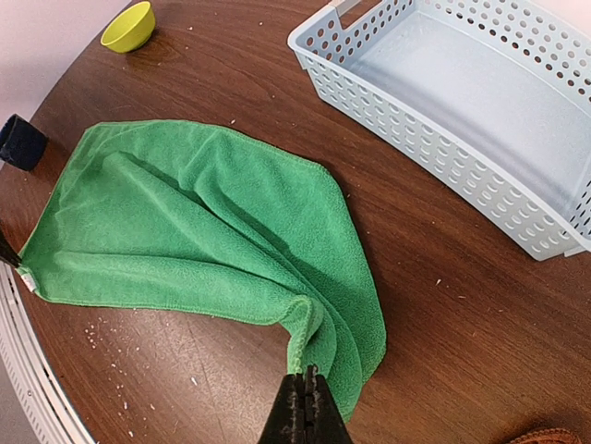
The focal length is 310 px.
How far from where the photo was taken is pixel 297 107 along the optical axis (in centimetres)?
31.7

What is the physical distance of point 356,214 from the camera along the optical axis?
26.6 cm

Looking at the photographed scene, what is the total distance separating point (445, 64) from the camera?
0.29 metres

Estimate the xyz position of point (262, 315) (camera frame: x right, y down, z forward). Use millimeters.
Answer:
(-31, 79, 250)

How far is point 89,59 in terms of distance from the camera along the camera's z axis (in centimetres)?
52.0

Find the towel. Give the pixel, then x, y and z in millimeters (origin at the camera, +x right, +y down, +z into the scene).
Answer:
[186, 240], at (-112, 20, 293)

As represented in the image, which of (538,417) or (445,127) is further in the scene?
(445,127)

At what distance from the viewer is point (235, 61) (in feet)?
1.21

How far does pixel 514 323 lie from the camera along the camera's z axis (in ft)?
0.67

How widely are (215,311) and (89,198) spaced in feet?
0.83

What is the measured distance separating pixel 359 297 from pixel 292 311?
5.4 cm

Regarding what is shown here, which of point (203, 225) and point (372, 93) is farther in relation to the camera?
point (203, 225)

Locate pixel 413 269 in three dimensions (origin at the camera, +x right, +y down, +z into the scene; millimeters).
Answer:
(91, 40, 240)

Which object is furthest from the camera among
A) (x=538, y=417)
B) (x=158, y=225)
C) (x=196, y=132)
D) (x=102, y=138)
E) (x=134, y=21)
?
(x=134, y=21)

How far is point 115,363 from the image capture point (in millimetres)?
279

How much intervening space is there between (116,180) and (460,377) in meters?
0.42

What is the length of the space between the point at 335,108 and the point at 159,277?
0.804 feet

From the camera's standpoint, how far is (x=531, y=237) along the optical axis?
0.624ft
